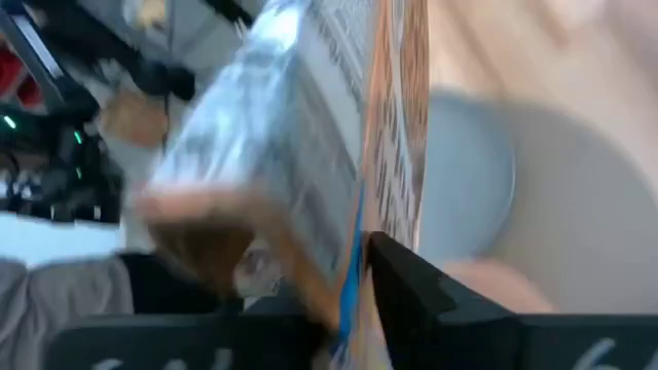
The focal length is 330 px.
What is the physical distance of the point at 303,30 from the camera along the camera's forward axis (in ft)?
0.23

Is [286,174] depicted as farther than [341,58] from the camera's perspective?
No

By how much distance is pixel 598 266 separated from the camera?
12.93 inches

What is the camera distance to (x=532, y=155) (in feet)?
1.28

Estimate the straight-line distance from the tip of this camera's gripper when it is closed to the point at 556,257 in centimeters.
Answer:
34.2

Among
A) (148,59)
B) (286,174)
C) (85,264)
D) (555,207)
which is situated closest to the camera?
(286,174)

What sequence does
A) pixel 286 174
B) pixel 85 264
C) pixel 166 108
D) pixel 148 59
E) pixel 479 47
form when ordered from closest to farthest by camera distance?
pixel 286 174, pixel 479 47, pixel 85 264, pixel 148 59, pixel 166 108

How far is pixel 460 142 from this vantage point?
44.1 cm

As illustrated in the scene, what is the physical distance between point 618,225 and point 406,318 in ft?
1.25

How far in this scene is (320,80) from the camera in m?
0.07

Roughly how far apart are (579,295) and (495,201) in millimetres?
124

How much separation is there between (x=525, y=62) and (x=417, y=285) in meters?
0.47

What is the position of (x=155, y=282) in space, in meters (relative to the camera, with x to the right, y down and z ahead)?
(-0.375, 0.209, 0.725)

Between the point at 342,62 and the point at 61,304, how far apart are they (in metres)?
0.69

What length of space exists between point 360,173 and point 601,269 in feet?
1.20

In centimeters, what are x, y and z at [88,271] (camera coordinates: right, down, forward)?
(-45.1, 16.1, 62.3)

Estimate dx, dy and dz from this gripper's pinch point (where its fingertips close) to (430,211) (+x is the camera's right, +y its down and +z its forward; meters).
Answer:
(0.127, 0.013, 0.328)

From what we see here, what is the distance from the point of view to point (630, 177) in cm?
33.4

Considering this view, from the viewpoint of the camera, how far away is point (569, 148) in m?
0.37

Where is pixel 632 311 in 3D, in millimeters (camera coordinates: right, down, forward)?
(287, 117, 306)

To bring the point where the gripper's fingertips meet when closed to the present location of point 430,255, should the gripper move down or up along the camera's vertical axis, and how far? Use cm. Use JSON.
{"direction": "down", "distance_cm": 6.8}

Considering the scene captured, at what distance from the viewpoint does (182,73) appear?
2.473 ft

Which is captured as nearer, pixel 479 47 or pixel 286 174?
pixel 286 174

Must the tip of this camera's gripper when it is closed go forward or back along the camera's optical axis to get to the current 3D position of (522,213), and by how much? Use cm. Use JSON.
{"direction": "forward", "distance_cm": 27.0}

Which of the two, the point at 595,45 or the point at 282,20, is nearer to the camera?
the point at 282,20

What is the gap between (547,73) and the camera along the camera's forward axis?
406 millimetres

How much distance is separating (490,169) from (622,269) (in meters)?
0.16
